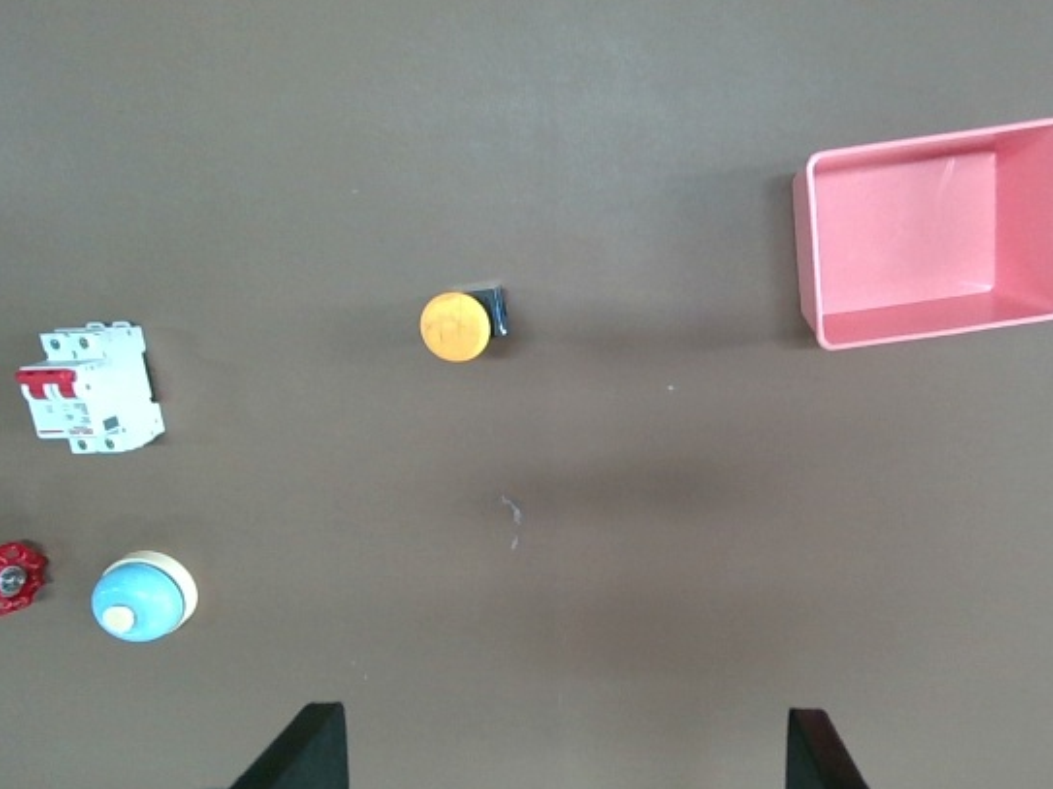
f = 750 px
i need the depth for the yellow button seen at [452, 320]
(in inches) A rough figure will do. 17 inches or so.
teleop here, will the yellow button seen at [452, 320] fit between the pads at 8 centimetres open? yes
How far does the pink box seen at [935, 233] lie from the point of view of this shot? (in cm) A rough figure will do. I'd estimate 48 centimetres.
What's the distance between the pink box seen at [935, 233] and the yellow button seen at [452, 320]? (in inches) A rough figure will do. My estimate is 12 inches.
